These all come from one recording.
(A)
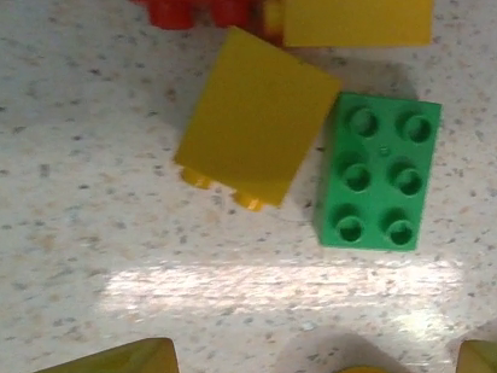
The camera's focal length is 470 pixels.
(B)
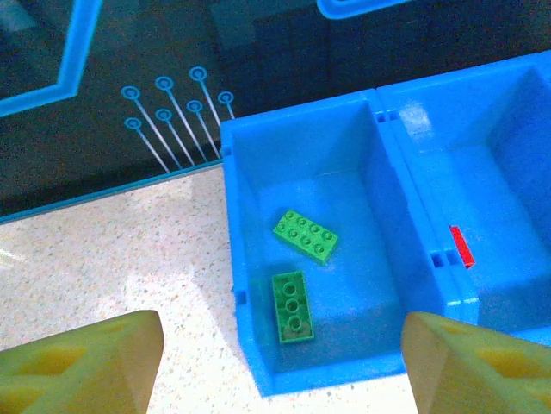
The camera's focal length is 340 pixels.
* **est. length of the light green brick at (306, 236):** 6.7 cm.
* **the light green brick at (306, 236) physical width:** 3.4 cm.
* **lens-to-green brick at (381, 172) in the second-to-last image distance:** 14.2 cm.
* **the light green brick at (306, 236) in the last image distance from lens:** 35.4 cm.
